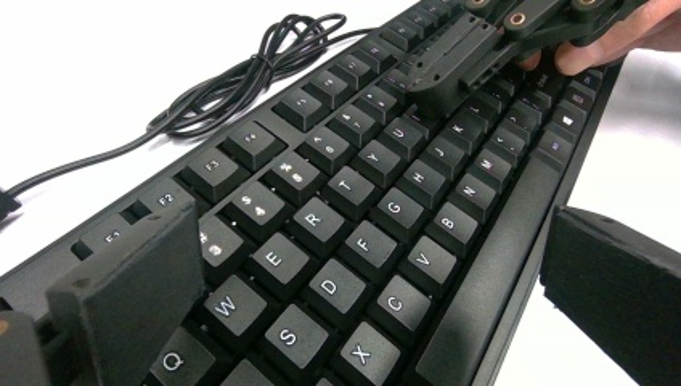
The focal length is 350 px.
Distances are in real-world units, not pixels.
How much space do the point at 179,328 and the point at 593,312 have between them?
0.098 m

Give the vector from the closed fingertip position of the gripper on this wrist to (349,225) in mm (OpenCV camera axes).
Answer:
(-7, 5, 9)

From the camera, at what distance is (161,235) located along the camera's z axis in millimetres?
70

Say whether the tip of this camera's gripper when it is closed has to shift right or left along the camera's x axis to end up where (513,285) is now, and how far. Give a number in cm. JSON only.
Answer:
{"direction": "right", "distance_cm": 4.9}

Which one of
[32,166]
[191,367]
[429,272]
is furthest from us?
[32,166]

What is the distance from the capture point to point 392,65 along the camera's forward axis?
180 millimetres

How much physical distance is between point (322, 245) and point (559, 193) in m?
0.108

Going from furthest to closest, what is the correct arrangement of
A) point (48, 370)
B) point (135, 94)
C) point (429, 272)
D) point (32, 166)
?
point (135, 94), point (32, 166), point (429, 272), point (48, 370)

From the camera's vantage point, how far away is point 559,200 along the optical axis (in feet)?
0.484

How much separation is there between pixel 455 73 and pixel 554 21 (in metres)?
0.041

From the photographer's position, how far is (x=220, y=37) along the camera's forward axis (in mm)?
200

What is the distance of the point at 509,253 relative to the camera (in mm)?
124

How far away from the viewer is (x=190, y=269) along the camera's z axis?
8.0cm

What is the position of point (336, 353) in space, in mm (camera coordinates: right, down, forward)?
(-1, 45, 97)

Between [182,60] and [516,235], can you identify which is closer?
[516,235]

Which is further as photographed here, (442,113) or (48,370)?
(442,113)

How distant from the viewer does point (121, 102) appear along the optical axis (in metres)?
0.160

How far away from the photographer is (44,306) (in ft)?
0.304

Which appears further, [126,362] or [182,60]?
[182,60]

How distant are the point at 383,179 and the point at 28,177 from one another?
0.135 meters

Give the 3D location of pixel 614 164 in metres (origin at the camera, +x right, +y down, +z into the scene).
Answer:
(0.148, -0.015, 0.185)

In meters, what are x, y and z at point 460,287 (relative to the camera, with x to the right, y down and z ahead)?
(0.040, 0.031, 0.114)

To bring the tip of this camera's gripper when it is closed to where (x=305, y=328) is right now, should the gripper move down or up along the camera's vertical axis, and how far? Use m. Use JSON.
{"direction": "down", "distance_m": 0.032}

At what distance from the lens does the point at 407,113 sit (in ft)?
0.510

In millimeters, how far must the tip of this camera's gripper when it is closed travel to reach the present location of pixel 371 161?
29

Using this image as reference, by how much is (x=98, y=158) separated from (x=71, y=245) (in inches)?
1.66
